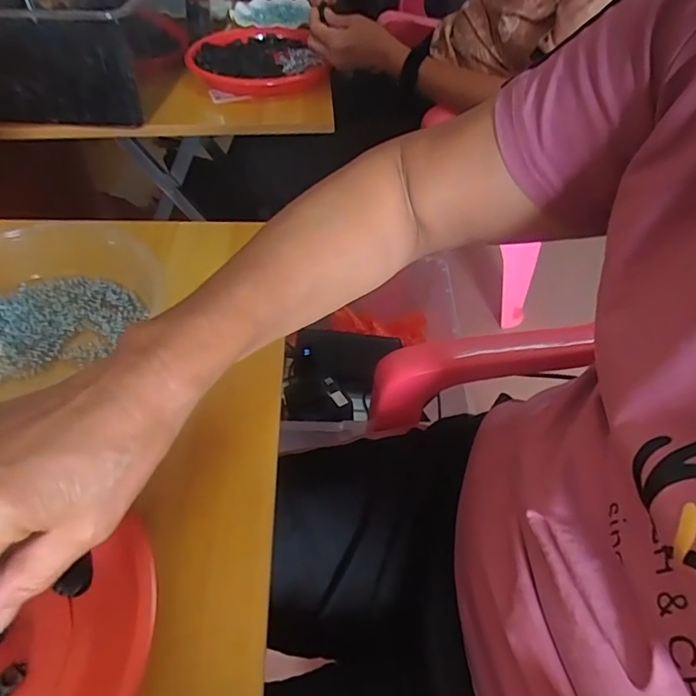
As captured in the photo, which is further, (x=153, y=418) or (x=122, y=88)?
(x=122, y=88)

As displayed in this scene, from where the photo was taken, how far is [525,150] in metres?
0.271

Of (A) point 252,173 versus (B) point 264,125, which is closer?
(B) point 264,125

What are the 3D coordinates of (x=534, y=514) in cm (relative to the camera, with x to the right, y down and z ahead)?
(10.1, 9.1, 28.0)

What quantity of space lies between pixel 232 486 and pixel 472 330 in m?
0.872

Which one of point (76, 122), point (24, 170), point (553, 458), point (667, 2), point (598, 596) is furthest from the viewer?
point (24, 170)

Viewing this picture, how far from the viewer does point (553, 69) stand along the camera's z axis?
25.9cm

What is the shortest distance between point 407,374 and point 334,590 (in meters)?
0.182

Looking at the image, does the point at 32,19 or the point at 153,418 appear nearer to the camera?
the point at 153,418

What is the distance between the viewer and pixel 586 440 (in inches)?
11.27

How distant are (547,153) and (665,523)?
0.594ft

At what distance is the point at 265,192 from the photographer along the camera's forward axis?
101.2cm

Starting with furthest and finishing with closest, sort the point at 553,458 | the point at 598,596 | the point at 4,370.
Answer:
the point at 4,370 → the point at 553,458 → the point at 598,596

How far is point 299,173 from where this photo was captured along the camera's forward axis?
3.191 feet

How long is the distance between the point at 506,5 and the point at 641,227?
650 mm

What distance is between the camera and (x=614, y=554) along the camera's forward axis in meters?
0.243

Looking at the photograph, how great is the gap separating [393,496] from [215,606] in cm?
17.4

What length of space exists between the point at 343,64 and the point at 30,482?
737 millimetres

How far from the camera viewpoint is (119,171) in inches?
42.79

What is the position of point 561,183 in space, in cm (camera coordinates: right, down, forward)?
(11.1, -8.6, 26.8)

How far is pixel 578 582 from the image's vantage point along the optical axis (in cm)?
25.4

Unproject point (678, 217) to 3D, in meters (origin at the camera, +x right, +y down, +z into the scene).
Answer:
(0.132, -0.052, 0.205)

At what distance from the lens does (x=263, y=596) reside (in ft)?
0.937
